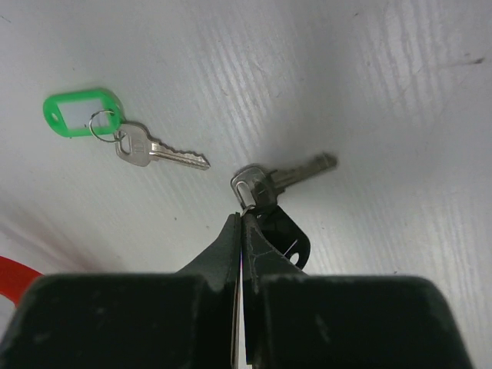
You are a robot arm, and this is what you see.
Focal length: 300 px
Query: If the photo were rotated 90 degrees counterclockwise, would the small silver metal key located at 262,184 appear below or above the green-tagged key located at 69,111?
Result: above
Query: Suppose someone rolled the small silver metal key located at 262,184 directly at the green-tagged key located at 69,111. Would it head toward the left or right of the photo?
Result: left
